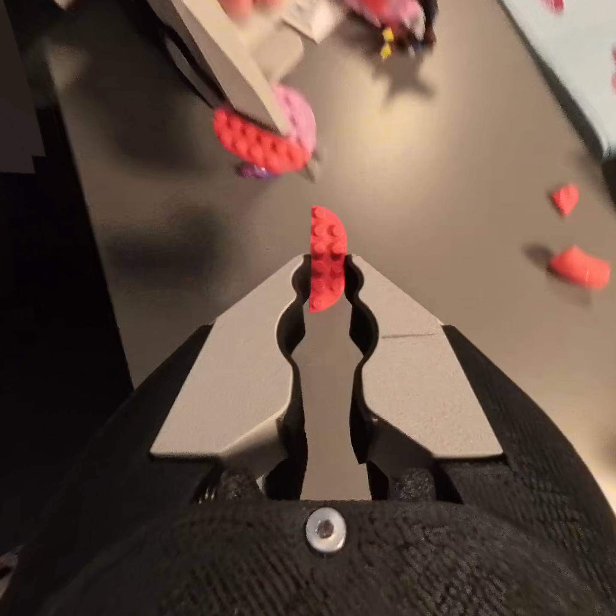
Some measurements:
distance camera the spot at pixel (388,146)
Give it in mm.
~226 millimeters.
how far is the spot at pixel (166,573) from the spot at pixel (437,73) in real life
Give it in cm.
~30.3 centimeters.
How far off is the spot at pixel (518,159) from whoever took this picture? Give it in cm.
~22.3 centimeters.
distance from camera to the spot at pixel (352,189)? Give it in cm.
~22.0 centimeters.
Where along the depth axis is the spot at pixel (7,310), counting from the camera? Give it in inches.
~11.7 inches.
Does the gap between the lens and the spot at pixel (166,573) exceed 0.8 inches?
Yep.
